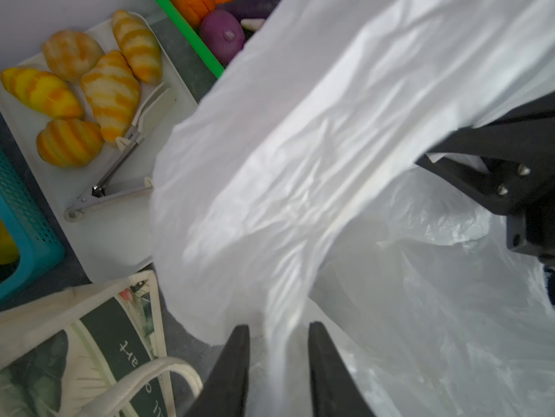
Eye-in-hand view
Input: As seen in the photo, which lies farther from the camera: the spot at pixel (544, 290) or the spot at pixel (154, 321)?
Output: The spot at pixel (154, 321)
Input: Tell me how far into the scene the spot at pixel (50, 42) sits, measured from the camera. Measure in cm.
Output: 34.9 cm
Input: am i right that the spot at pixel (135, 96) is further from camera than the spot at pixel (16, 378)
Output: Yes
Input: Report the point-to-point distance between the spot at pixel (16, 378) and the spot at pixel (135, 96). Measure in cm.
Output: 35.8 cm
Input: Guess how far the spot at pixel (49, 132) is from the lens. Measure in cm.
Output: 33.0 cm
Input: Where along the depth axis is the spot at pixel (9, 170), counting from the camera (cm)?
Output: 33.8 cm
Input: The spot at pixel (154, 321) to the spot at pixel (49, 132), how far (cm)?
Output: 29.7 cm
